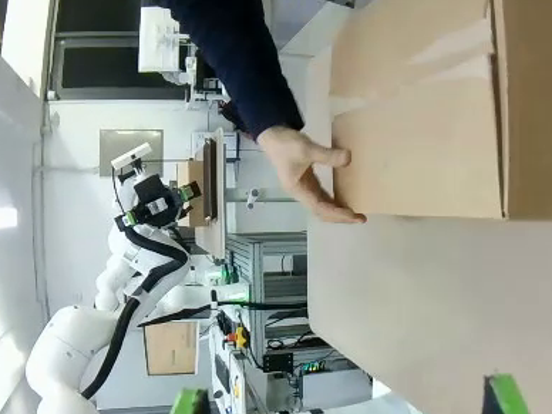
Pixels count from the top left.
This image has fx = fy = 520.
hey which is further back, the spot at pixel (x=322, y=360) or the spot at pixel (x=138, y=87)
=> The spot at pixel (x=138, y=87) is further.
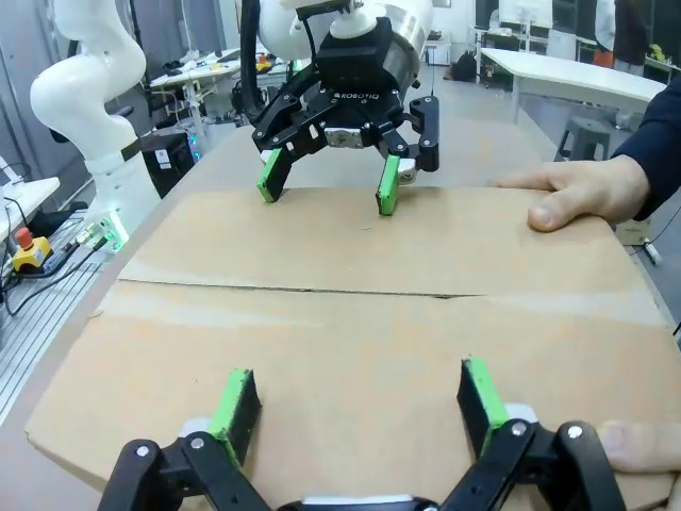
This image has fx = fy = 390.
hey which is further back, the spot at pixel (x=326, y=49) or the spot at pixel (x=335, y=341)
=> The spot at pixel (x=326, y=49) is further.
